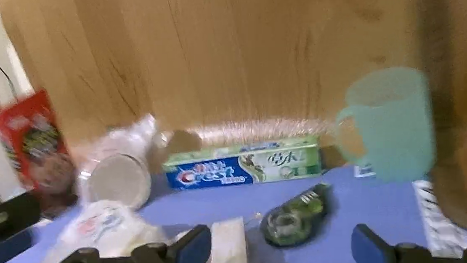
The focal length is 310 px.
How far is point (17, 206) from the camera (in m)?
0.124
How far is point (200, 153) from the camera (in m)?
0.400
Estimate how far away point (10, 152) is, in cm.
33.8
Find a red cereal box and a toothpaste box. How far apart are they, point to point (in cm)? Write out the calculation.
Red cereal box: pixel (27, 130), depth ≈ 34.8 cm
Toothpaste box: pixel (289, 158), depth ≈ 35.5 cm
Gap across the image ≈ 37.8 cm
Depth gap = 35.5 - 34.8 = 0.7 cm
Distance = sqrt(gap across the image^2 + depth gap^2) = sqrt(37.8^2 + 0.7^2) = 37.8 cm
